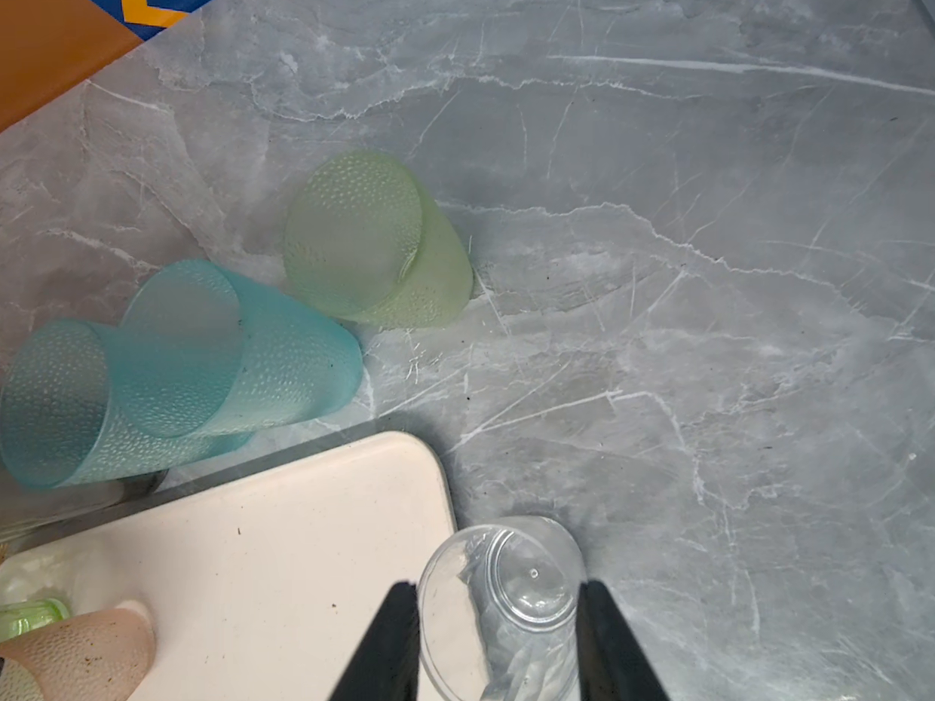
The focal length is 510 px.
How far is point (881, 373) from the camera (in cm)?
25.3
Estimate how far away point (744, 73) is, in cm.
29.9
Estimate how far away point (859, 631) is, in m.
0.238
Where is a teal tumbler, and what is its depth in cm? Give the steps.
Location: (233, 362)
Edges: (234, 272), (240, 432)
Apparent size = sqrt((240 - 234)**2 + (432 - 272)**2) = 160 px
Real size ~ 7.1 cm
Depth = focal length * real size / apparent size = 510 * 7.1 / 160 = 22.6 cm
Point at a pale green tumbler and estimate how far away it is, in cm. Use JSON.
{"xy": [374, 255], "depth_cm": 23.5}
